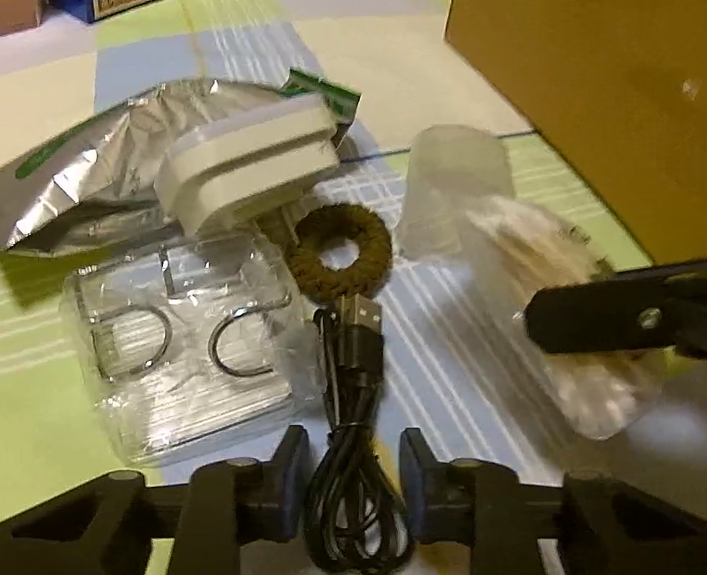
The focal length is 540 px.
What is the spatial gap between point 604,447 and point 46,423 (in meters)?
0.20

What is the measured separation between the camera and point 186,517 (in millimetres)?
79

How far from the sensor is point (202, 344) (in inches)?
6.85

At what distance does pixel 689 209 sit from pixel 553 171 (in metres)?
0.09

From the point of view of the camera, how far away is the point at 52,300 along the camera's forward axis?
19.5 centimetres

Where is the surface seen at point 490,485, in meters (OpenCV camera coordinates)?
(0.025, 0.037, 0.094)

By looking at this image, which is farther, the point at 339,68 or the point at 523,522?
the point at 339,68

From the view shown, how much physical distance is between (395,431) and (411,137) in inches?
6.88

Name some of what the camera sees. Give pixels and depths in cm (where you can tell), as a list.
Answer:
- brown woven ring [340, 250]
- frosted plastic cup [456, 177]
- silver foil pouch [81, 188]: 19.1 cm
- coiled black USB cable [354, 450]
- bag [593, 393]: 13.5 cm
- white charger [249, 167]: 17.9 cm

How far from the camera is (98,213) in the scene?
0.20 metres

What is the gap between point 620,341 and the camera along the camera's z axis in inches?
4.63

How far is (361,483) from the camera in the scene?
0.475 feet

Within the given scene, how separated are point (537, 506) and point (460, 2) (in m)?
0.36

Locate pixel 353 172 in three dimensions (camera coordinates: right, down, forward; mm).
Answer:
(0, -57, 266)

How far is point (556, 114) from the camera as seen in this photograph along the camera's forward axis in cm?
29.6

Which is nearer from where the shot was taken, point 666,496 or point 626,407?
point 626,407

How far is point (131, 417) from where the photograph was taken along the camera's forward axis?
16.3 cm

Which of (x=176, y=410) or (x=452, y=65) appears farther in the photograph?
(x=452, y=65)
